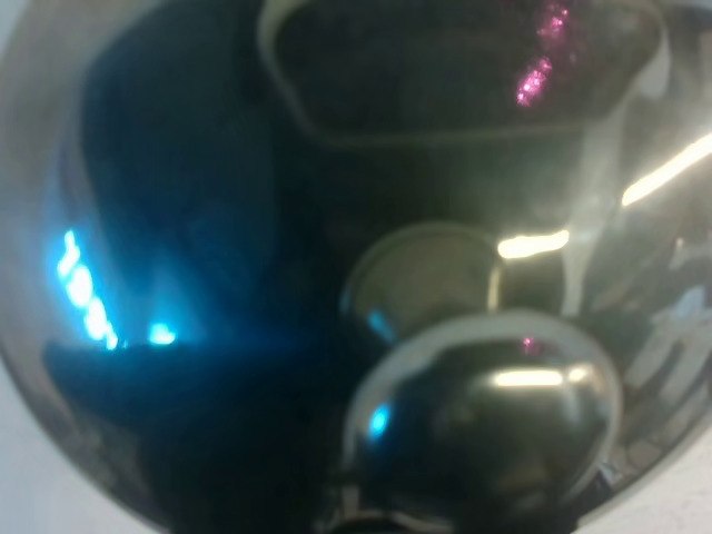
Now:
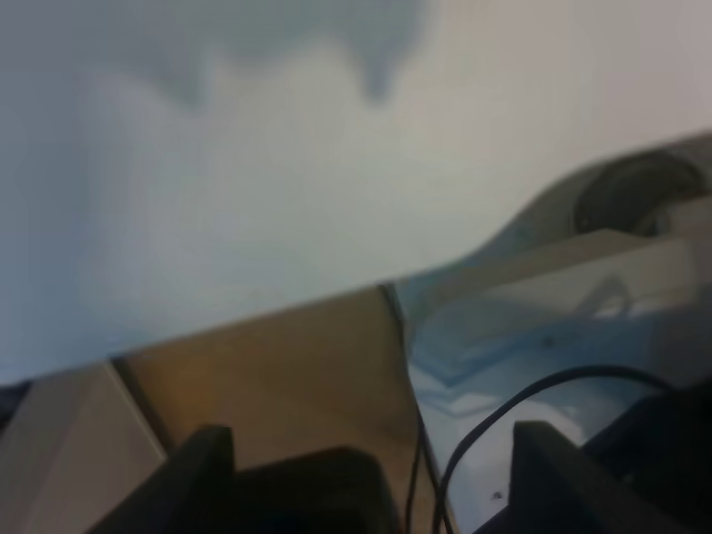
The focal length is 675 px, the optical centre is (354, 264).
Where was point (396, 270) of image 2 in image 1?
out of view
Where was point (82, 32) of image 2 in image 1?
out of view
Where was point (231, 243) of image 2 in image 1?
out of view
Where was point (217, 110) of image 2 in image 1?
out of view
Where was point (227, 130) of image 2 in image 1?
out of view
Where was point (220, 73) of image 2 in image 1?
out of view
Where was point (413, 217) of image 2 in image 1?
out of view
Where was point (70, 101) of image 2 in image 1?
out of view
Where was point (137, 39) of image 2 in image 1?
out of view
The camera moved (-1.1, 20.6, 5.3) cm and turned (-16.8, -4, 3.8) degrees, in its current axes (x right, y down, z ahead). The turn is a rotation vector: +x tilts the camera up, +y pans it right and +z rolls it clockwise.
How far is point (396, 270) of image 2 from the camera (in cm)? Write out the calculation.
Match in image 1: out of view, so can't triangulate
Depth by eye ≈ 25.3 cm
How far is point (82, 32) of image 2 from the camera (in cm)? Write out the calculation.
Match in image 1: out of view, so can't triangulate
Depth by eye ≈ 21.1 cm
